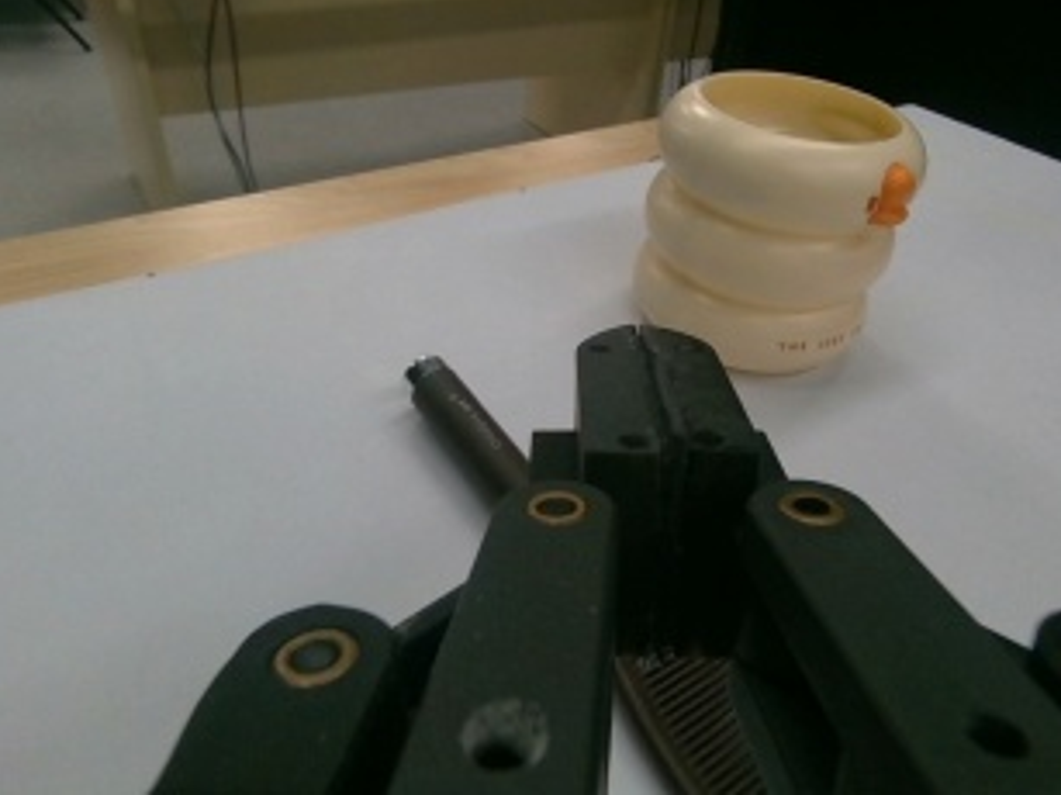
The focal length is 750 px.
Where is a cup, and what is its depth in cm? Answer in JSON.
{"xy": [789, 174], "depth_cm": 25.9}
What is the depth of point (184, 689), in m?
0.190
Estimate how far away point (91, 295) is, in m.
0.317
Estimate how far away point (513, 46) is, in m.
1.621
